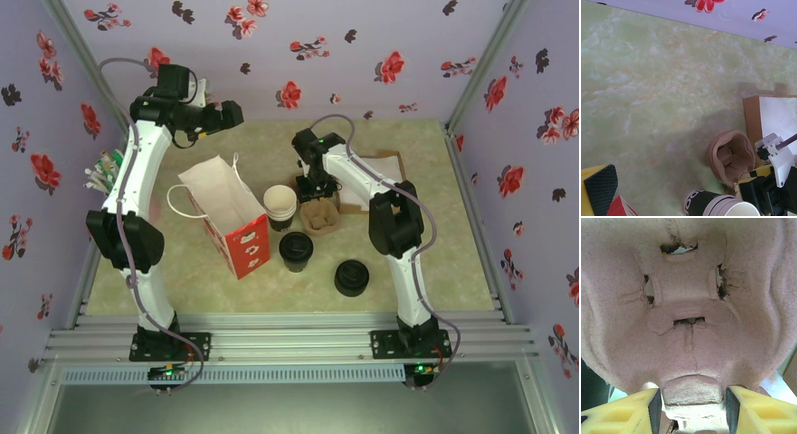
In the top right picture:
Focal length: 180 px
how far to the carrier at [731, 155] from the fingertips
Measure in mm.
About 352 millimetres
